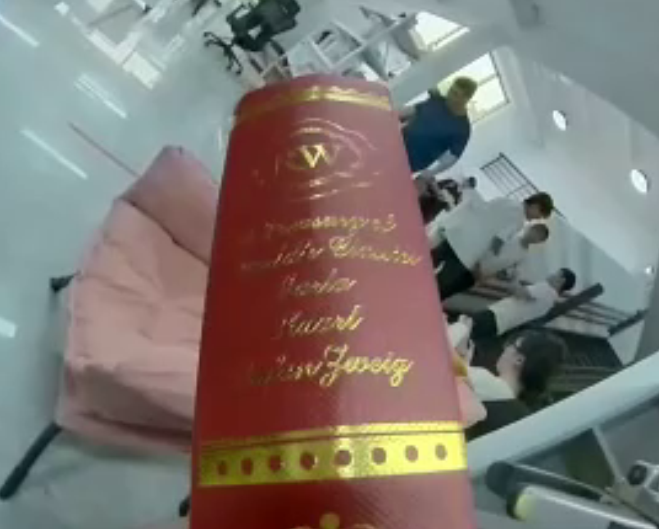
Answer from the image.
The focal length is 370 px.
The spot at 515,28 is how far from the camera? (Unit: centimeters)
313.1 centimeters
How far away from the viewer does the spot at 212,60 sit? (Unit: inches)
156.0 inches
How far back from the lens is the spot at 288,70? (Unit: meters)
4.512 meters
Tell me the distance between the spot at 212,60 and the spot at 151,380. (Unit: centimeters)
441.2 centimeters
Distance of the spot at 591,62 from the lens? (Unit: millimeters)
2447 millimeters
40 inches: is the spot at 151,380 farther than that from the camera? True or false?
false
